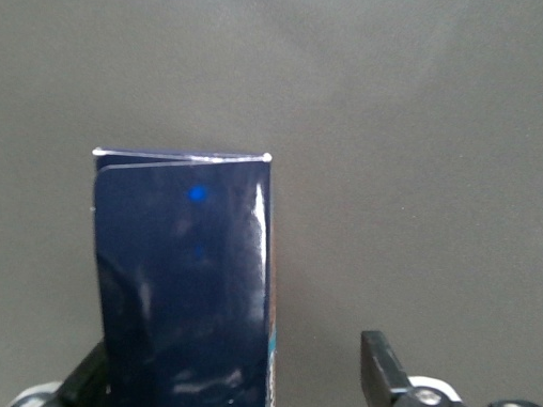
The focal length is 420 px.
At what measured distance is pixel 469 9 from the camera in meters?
0.200

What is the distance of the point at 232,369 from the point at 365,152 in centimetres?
13.5

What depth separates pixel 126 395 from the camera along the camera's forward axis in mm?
103

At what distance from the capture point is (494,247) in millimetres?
213

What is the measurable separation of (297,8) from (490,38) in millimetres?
96

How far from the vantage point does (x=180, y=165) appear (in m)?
0.097

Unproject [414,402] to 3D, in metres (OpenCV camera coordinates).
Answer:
(0.035, 0.049, 0.102)

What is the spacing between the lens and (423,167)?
20.8 centimetres

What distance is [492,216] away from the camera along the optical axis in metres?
0.212

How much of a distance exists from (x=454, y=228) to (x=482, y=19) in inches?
4.07

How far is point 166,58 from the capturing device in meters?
0.199

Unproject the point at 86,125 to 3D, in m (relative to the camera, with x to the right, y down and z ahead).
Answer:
(-0.090, -0.038, 0.201)

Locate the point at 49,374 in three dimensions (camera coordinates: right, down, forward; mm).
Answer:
(-115, 89, 214)

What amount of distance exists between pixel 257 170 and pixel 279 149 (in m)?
0.109

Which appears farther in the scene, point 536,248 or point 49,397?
point 536,248

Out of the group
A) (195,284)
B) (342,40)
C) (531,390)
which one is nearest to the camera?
(195,284)

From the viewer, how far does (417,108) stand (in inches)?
8.07

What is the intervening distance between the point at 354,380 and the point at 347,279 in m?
0.055

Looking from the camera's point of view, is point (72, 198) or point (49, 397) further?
point (72, 198)

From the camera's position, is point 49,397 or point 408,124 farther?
point 408,124

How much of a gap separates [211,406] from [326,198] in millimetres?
125

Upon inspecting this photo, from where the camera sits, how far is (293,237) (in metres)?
0.210

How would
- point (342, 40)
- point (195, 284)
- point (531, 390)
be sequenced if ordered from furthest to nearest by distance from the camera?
1. point (531, 390)
2. point (342, 40)
3. point (195, 284)
